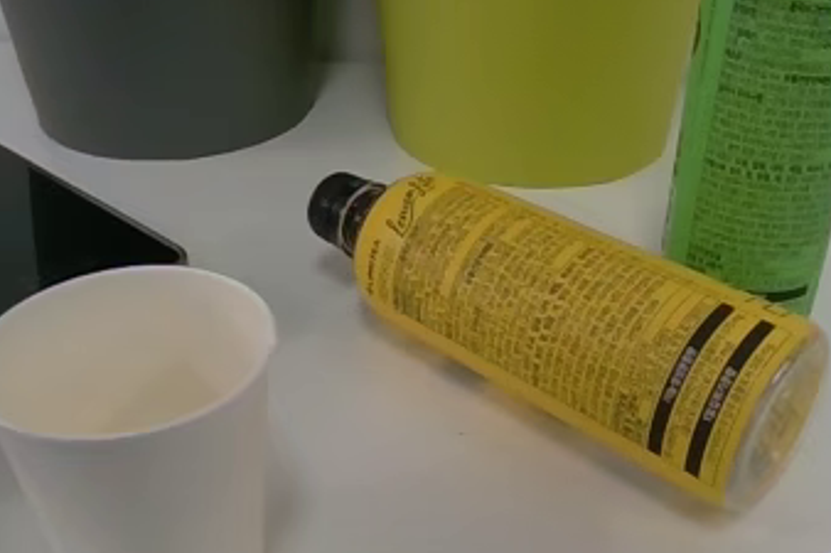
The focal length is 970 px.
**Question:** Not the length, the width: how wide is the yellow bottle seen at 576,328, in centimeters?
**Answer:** 6.2 cm

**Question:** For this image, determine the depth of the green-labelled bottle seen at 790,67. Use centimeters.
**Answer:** 31.5 cm

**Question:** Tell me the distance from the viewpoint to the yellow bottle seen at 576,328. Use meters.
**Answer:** 0.300 m

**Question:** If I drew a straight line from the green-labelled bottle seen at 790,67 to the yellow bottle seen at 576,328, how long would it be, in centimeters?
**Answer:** 11.3 cm

